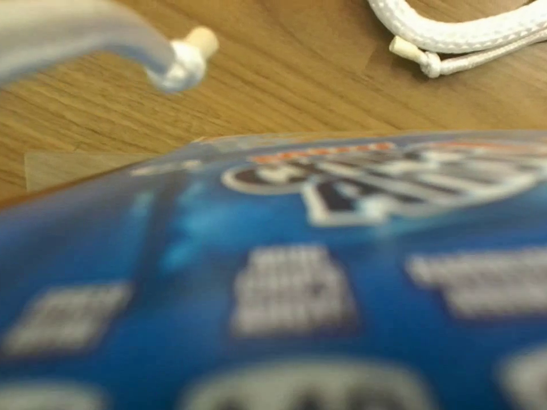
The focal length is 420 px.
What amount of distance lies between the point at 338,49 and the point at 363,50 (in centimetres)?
1.3

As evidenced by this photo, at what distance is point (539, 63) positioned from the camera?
0.714ft

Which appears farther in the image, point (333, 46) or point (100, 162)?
point (100, 162)

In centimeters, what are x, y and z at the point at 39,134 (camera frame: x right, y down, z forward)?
(-13.4, -4.1, 24.0)

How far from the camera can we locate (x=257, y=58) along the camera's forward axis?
225mm

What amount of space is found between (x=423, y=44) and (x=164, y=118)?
0.141 metres

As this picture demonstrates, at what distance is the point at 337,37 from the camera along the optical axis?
220mm

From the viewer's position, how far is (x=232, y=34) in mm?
223

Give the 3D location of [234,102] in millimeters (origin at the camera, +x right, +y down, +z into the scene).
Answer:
(-21, -57, 230)

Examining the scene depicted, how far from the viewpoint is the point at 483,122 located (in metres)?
0.225

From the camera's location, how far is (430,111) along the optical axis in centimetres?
22.5

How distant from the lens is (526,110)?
0.730 feet

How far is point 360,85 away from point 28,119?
18.7 cm

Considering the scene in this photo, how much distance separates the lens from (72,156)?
0.242 meters

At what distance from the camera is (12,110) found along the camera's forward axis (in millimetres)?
238

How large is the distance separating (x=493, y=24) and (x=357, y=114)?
0.251 feet

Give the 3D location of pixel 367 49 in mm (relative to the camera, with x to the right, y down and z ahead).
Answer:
(49, -82, 220)

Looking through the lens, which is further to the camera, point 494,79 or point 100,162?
point 100,162

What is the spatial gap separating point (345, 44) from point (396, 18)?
0.092 ft
